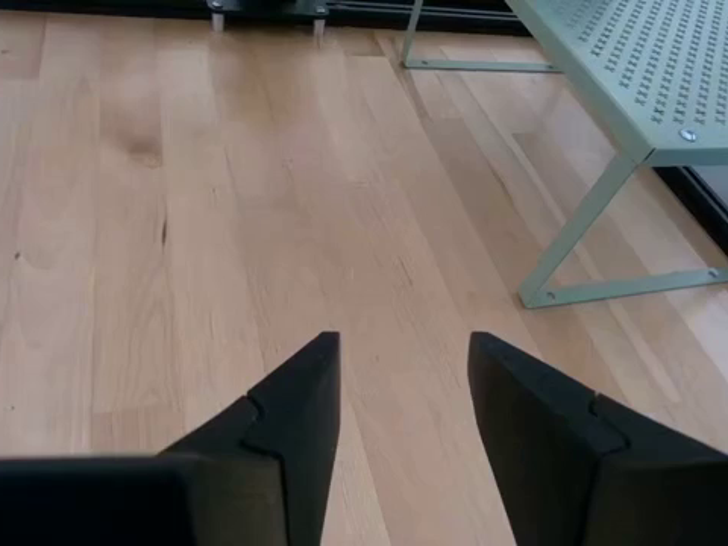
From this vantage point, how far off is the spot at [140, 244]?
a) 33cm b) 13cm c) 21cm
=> a
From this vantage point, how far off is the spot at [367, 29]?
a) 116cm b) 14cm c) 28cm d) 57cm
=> d
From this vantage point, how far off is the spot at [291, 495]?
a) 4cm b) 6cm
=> b
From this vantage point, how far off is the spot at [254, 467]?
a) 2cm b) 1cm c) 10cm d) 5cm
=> d
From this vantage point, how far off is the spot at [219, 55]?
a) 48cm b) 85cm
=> a
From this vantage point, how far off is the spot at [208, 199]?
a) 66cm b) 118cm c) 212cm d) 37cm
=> d
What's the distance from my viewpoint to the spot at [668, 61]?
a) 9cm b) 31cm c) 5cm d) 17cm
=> b
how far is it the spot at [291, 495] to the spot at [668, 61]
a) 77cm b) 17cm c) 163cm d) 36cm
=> d
